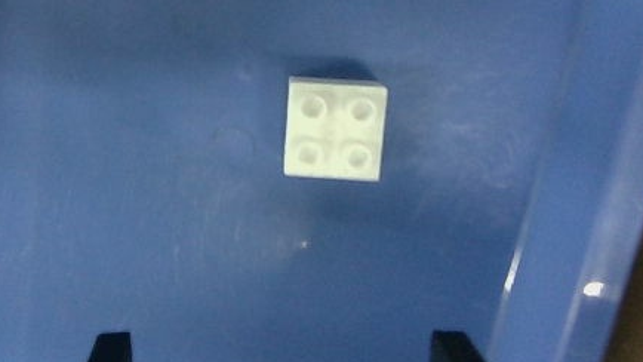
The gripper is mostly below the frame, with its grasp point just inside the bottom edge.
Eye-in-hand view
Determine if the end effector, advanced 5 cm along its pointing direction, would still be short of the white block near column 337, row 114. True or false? True.
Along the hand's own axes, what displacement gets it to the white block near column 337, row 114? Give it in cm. Right: 2.3 cm; up: 4.8 cm; forward: 7.9 cm.
